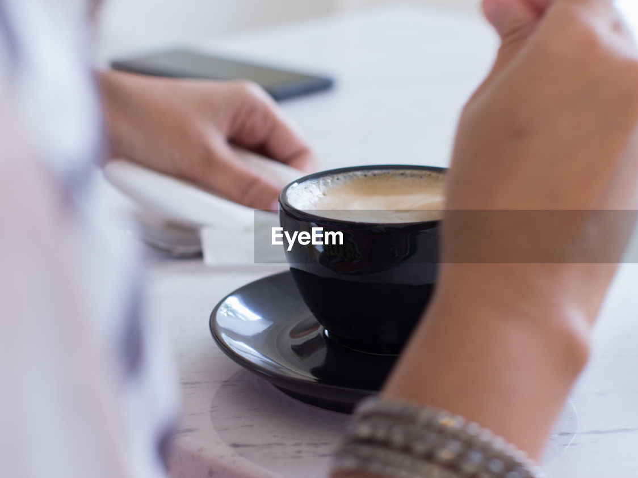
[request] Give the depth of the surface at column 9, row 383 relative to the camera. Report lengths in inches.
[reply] Around 13.1 in.
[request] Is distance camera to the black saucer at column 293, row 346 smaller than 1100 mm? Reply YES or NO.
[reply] YES.
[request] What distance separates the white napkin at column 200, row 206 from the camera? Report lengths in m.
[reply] Depth: 0.629 m.
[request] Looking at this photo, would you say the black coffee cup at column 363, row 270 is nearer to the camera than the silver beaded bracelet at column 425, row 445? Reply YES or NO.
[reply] NO.
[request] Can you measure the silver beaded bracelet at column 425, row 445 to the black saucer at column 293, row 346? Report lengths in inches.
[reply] My estimate is 4.7 in.
